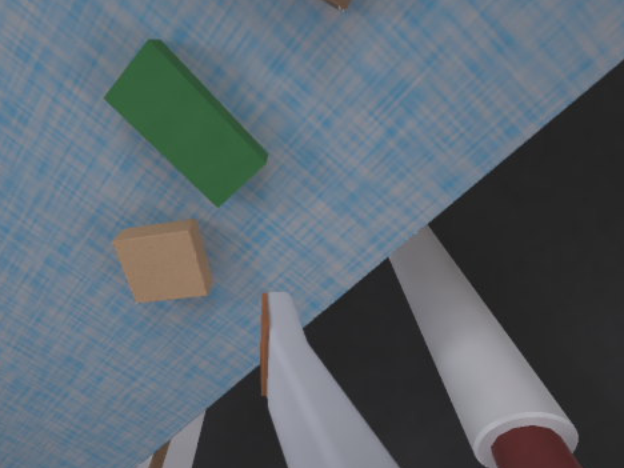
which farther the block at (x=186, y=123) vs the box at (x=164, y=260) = The box
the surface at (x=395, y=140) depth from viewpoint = 28.4 cm
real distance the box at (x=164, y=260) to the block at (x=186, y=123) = 10.8 cm
